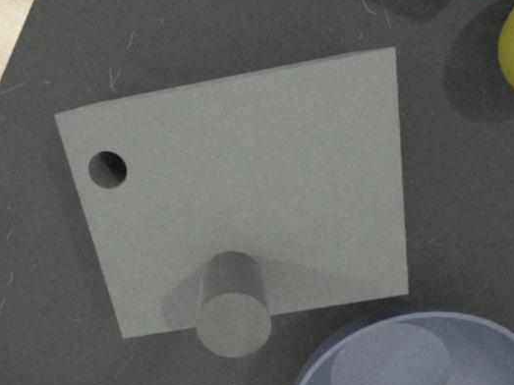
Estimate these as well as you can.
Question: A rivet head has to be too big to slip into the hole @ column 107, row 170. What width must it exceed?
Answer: 1.9 cm

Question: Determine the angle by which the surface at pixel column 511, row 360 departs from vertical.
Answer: 32°

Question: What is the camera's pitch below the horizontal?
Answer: 73°

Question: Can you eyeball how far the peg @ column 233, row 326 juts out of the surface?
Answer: 4.3 cm

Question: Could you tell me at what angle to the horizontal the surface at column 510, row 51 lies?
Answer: 90°

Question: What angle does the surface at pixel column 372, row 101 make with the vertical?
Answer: 90°

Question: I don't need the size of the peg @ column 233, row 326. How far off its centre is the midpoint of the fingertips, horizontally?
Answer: 1.7 cm

